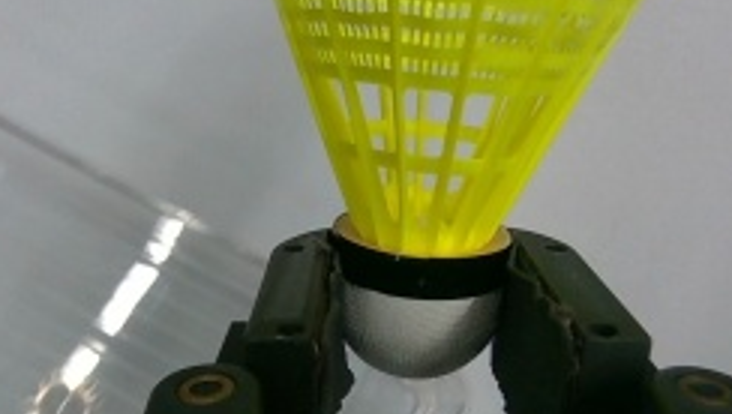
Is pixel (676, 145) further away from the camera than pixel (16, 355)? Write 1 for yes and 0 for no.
1
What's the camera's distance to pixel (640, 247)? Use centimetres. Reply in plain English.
Looks like 27.9 centimetres.
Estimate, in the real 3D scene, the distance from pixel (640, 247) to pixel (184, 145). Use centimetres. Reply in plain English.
Around 20.0 centimetres.
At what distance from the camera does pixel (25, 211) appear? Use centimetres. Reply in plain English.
Estimated at 27.1 centimetres.
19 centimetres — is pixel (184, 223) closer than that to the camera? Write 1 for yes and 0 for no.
0
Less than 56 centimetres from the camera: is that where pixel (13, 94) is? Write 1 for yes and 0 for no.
1
